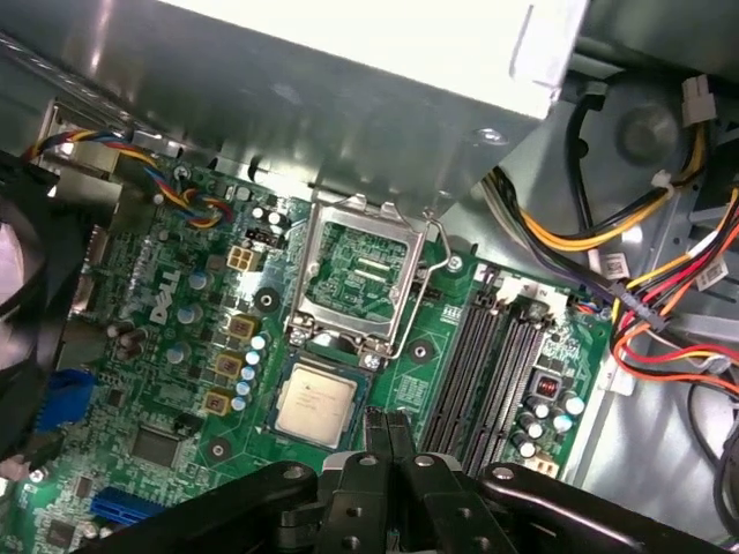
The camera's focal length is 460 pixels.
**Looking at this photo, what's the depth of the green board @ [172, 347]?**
That's 8.4 in.

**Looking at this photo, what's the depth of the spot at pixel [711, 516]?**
That's 8.9 in.

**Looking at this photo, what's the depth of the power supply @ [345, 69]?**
That's 2.9 in.

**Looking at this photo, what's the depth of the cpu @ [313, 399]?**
That's 8.1 in.

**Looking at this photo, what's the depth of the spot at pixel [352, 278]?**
That's 8.3 in.

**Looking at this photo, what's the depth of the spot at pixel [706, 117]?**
That's 7.8 in.

